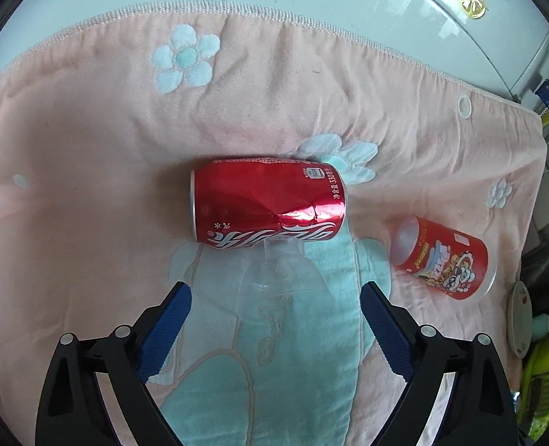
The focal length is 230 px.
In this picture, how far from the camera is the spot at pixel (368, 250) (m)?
Looks like 0.215 m.
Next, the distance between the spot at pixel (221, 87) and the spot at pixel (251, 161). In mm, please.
Roughly 54 mm.
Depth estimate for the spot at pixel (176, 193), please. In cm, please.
That's 17.5 cm.
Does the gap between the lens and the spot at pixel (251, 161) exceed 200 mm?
no
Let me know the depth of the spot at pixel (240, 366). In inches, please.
Its depth is about 5.5 in.
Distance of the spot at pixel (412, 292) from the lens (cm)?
It's about 20.4 cm away.
